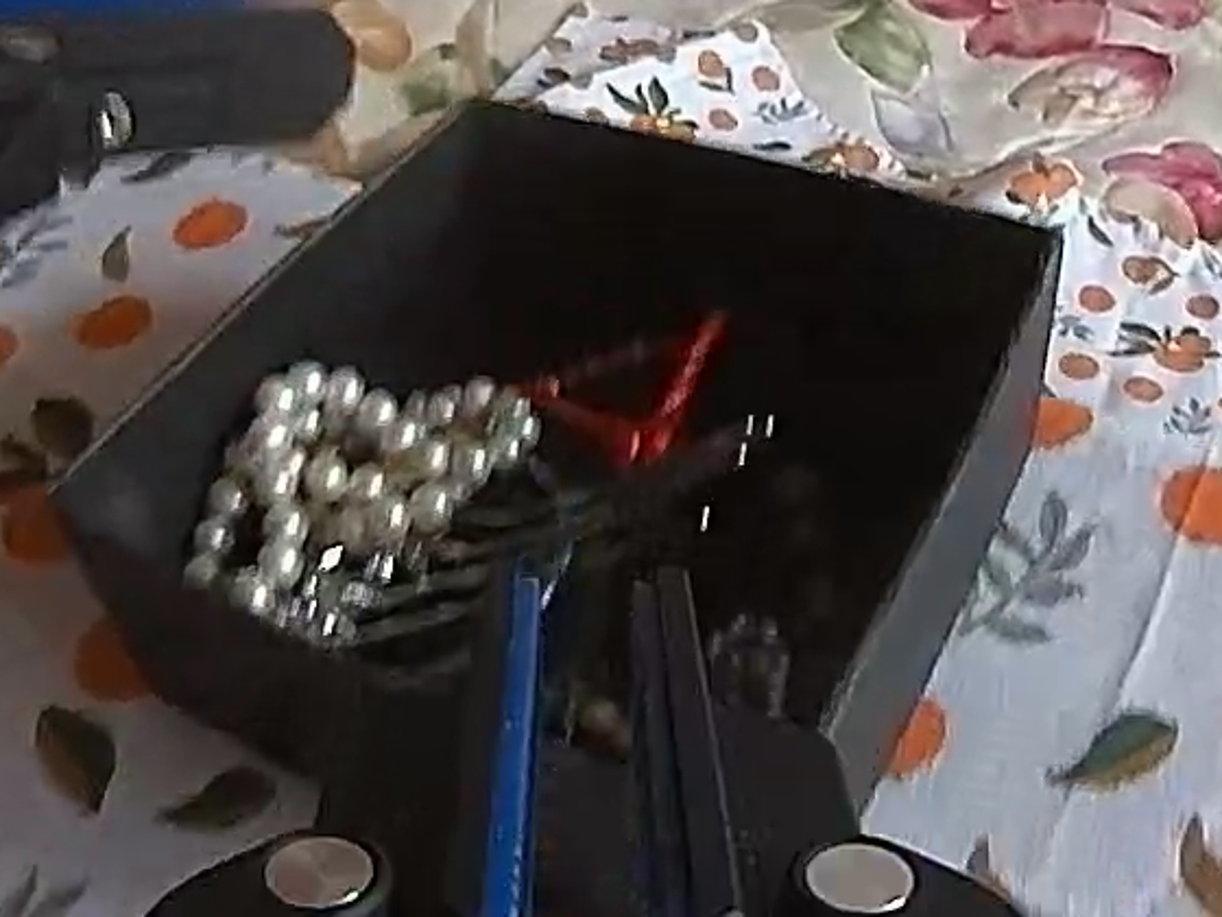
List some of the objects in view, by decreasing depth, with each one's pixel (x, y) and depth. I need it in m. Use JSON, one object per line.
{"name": "white pearl necklace", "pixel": [337, 490], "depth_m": 0.232}
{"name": "red hair clip", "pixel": [642, 439], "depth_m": 0.225}

